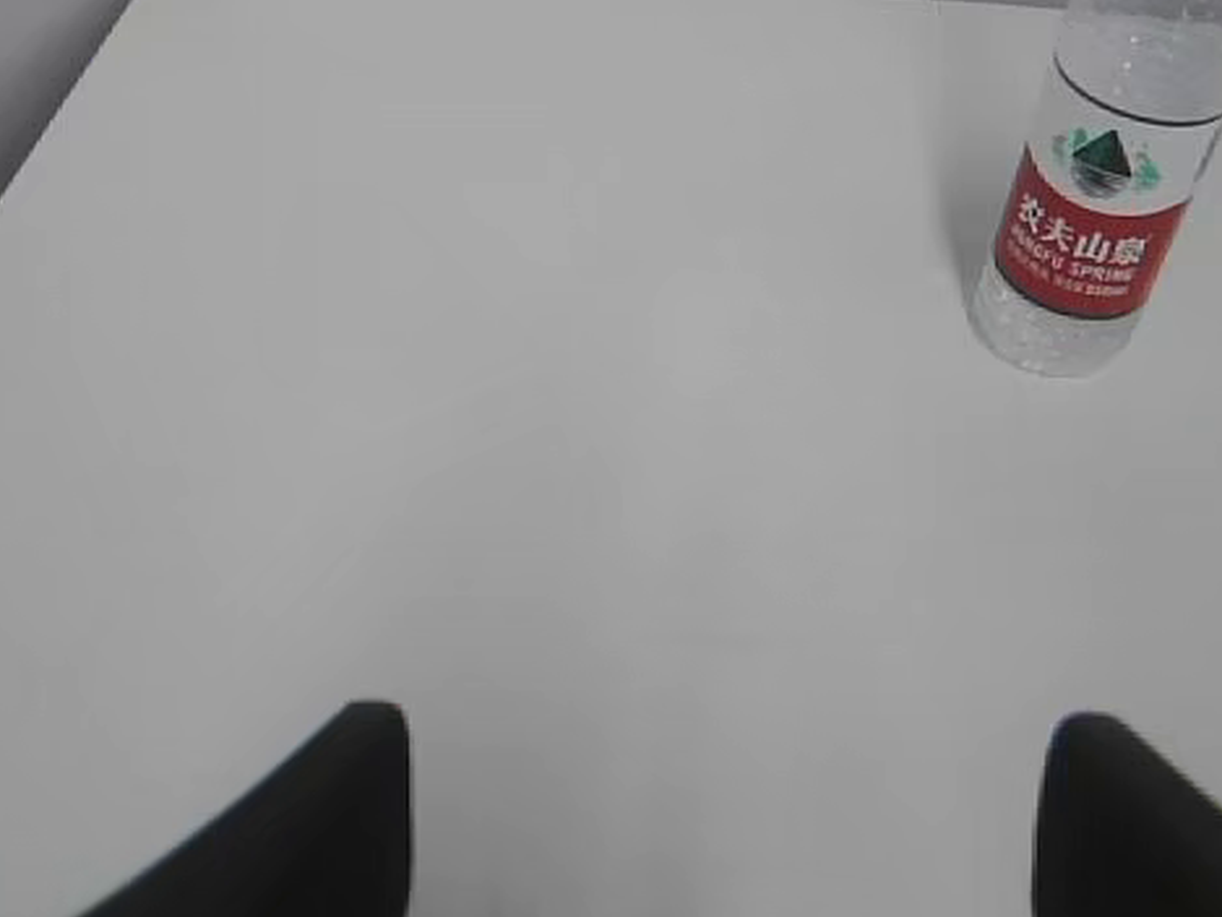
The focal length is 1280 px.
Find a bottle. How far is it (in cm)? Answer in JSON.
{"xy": [1168, 11], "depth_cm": 38.1}
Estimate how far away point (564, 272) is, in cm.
50.0
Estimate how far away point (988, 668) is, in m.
0.390
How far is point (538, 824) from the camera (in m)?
0.347
